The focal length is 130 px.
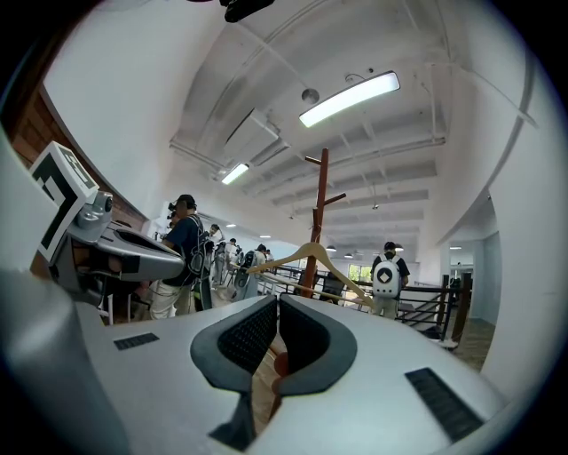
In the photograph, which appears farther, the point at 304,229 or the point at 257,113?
the point at 304,229

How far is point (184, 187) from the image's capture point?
316.2cm

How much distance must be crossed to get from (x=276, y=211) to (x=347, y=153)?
3242 millimetres

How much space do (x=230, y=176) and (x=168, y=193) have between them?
1.95m

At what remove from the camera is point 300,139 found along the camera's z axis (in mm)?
2207

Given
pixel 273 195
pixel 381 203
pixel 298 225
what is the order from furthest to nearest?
pixel 298 225 > pixel 273 195 > pixel 381 203

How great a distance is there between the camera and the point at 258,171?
11.053 feet

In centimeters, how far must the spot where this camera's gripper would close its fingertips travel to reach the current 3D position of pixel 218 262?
423.9

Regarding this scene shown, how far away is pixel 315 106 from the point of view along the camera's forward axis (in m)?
1.15

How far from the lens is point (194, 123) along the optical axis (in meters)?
1.77

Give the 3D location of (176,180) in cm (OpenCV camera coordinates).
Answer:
(-290.3, -126.9, 298.4)

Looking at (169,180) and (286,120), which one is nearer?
(286,120)

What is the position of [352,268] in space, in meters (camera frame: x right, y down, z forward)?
(2.736, 1.620, 4.792)

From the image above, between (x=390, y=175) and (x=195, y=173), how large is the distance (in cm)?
515.7

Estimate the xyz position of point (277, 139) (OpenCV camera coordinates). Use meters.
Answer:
(-0.075, -1.202, 1.634)

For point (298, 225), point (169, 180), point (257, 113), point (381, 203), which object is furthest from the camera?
point (298, 225)

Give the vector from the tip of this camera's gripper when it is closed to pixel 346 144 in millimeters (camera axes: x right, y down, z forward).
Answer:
(970, -1309, 1625)

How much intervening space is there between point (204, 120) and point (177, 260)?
2753 millimetres

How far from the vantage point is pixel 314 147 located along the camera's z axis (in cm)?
237.8

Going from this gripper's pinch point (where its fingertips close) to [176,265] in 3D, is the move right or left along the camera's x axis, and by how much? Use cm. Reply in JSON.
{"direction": "left", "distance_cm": 10.1}

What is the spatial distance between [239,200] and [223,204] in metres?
0.55

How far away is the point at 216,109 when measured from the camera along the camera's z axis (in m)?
1.57

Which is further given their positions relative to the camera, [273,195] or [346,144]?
[273,195]

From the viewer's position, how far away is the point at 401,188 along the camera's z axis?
2832 millimetres

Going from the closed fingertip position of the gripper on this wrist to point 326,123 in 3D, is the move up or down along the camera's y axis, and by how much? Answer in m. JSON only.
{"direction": "up", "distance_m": 1.722}

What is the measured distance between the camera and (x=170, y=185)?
9.543 ft

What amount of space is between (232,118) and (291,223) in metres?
4.05
